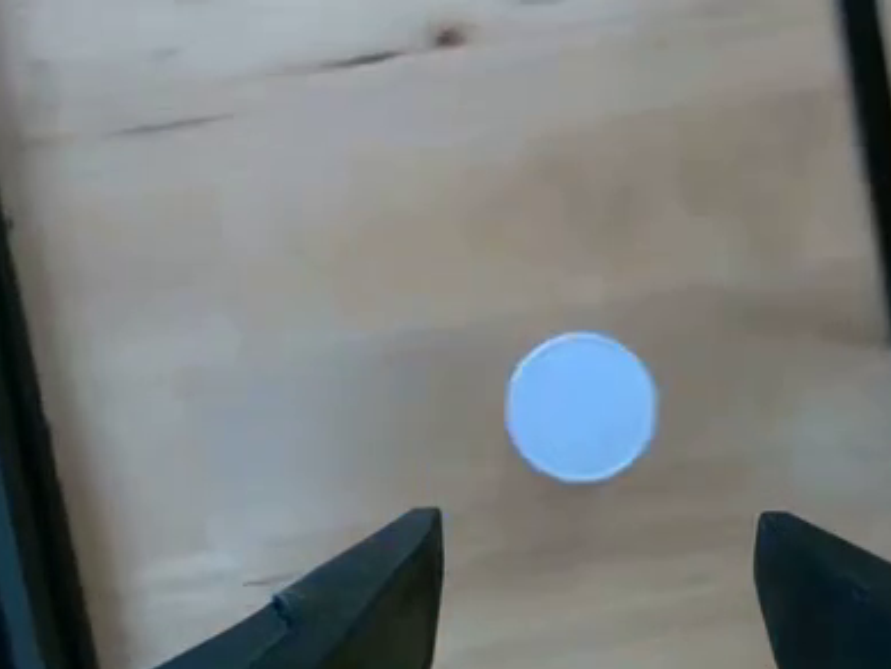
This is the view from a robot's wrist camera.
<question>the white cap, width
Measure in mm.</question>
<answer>26 millimeters</answer>
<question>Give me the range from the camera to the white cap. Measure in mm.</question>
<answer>132 millimeters</answer>
